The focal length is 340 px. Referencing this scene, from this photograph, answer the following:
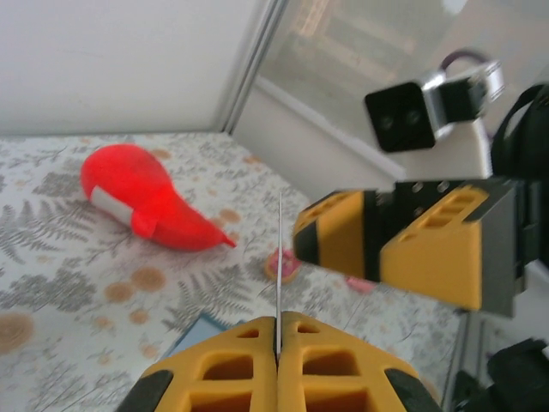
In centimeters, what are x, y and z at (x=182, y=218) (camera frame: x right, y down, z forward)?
(-11.7, 1.6, 44.6)

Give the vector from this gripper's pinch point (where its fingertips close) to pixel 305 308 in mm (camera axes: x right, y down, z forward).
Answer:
(49, 116, 403)

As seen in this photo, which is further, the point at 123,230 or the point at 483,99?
the point at 123,230

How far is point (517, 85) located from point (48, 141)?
84.1 centimetres

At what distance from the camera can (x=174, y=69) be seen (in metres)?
0.746

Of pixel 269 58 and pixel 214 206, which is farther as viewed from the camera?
pixel 269 58

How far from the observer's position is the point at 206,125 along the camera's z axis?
0.949m

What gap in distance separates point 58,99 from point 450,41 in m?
0.758

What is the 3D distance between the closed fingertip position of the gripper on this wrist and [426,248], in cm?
7.2

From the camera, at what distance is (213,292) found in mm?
446

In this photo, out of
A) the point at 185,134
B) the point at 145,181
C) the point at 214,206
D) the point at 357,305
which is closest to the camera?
the point at 145,181

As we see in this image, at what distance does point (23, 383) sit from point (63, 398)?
34mm

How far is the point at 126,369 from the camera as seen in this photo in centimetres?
32.0

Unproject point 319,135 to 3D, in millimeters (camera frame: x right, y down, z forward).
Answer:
(127, -185, 881)

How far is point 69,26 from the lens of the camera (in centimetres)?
53.8

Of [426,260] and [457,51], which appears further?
[457,51]

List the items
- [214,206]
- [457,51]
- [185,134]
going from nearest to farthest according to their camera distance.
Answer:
[214,206], [457,51], [185,134]

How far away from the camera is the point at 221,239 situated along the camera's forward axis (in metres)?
0.499

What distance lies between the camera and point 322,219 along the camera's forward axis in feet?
0.628

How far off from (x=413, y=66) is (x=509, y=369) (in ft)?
1.943

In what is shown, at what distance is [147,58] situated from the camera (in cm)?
67.8

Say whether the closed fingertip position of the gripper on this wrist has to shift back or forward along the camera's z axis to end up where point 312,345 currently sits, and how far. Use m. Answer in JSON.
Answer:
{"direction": "back", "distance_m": 0.022}

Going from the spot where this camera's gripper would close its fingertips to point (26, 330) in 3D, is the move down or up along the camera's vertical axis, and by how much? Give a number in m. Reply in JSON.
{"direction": "down", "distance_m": 0.081}

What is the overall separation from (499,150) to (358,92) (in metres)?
0.615

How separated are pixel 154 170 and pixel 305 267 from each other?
0.962 ft

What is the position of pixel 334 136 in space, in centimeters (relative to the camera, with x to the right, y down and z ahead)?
(16.1, -17.6, 85.8)

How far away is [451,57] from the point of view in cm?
67.5
